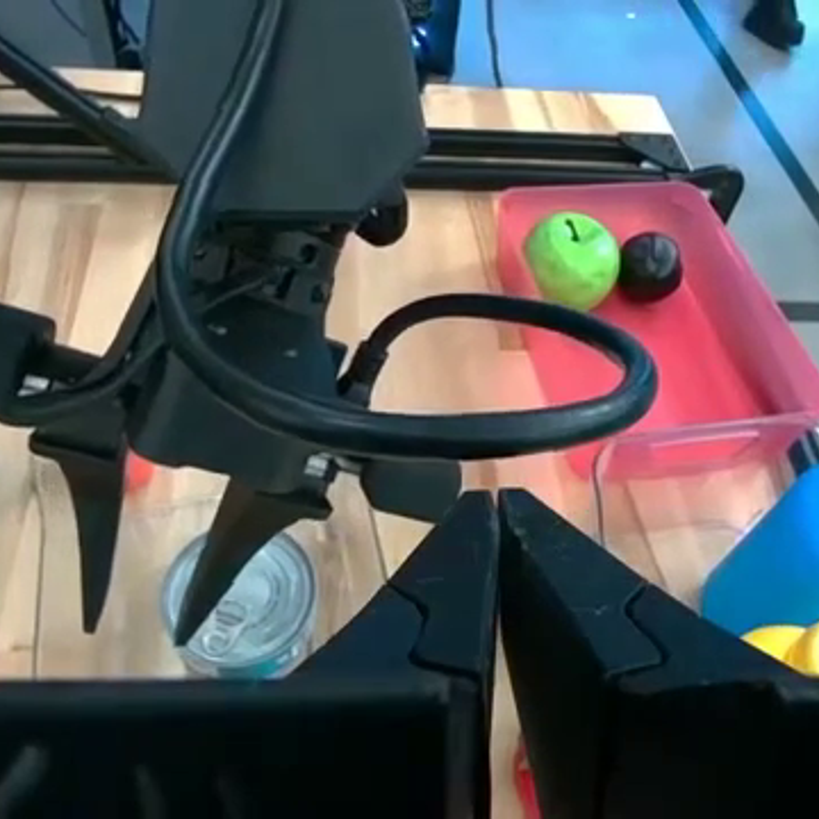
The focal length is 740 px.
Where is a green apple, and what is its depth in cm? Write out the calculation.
Position in the image: (572, 251)
Opposite edges: (527, 244), (618, 274)
Span in the image = √((618 - 527)² + (274 - 244)²) = 96 px
Physical span ≈ 7.6 cm
Depth = focal length · physical span / span in the image = 740 · 7.6 / 96 = 58.6 cm
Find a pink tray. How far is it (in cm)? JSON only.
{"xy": [745, 396], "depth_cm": 58.8}
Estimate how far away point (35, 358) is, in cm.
22.9
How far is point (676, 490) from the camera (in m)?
0.532
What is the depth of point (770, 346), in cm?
57.1
